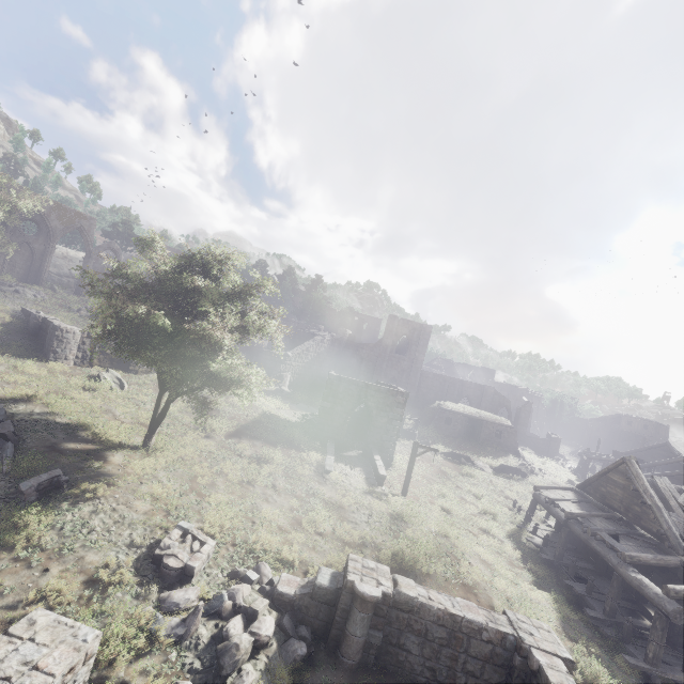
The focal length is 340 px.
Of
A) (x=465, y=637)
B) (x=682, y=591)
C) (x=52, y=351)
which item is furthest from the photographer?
(x=52, y=351)

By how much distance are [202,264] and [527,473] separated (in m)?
33.2

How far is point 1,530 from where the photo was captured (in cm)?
891

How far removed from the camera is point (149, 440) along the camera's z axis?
51.4 ft

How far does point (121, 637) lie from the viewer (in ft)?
24.9

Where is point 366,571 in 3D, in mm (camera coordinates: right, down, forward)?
(691, 6588, 9828)

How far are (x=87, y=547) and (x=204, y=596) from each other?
12.0ft

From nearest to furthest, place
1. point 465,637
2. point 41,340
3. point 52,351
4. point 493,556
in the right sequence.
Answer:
1. point 465,637
2. point 493,556
3. point 52,351
4. point 41,340

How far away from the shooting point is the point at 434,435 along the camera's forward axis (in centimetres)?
3566

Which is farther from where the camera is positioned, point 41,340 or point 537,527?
point 41,340

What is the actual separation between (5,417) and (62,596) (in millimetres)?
9732

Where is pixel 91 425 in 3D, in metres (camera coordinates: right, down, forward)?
(-11.44, 3.83, 15.62)

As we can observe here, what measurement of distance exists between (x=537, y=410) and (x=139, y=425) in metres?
74.4

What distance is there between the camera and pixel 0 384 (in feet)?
54.6

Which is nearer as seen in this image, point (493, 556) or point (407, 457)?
point (493, 556)

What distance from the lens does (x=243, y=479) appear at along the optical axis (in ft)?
52.6

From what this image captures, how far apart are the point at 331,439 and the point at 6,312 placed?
26.5 metres

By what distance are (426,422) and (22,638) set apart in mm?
35973

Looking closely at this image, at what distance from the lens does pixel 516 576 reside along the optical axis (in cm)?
1611

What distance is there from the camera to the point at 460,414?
3719 centimetres

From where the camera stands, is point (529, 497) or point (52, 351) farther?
point (529, 497)

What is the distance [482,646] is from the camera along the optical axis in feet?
29.7

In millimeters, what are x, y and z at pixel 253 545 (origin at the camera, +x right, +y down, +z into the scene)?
(-3070, 7088, 11906)
